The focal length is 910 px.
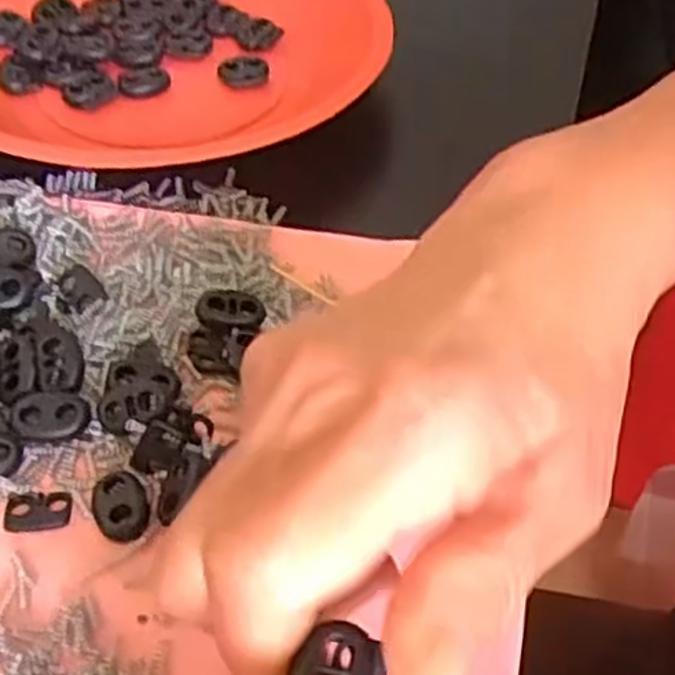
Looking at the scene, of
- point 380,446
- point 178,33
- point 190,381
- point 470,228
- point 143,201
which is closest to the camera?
point 380,446

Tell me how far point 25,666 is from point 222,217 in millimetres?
174

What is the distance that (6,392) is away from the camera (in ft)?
0.918

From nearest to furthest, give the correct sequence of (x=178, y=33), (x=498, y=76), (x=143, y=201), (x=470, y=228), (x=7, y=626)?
(x=470, y=228) → (x=7, y=626) → (x=143, y=201) → (x=178, y=33) → (x=498, y=76)

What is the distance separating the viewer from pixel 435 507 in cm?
15.7

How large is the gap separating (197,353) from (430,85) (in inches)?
15.41

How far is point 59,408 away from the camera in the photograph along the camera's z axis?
0.892 ft

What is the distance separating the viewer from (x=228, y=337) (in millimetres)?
297

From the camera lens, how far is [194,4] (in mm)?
444

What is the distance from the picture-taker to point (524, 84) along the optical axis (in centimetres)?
61.2

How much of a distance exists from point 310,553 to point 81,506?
13.1 centimetres

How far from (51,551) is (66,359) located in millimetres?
61

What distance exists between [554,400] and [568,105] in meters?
0.490

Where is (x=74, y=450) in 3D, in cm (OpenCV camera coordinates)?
(-7.8, 3.4, 27.6)

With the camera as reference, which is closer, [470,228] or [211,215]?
[470,228]

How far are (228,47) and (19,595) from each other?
27.6 centimetres

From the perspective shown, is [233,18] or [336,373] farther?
[233,18]

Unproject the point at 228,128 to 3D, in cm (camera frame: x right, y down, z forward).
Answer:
(-4.4, -8.6, 39.1)

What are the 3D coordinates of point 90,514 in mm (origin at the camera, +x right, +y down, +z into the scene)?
(-70, 50, 261)

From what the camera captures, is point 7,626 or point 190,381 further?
point 190,381

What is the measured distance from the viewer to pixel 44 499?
267 mm

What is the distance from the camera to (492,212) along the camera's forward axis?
212 millimetres

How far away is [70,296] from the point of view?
311 mm
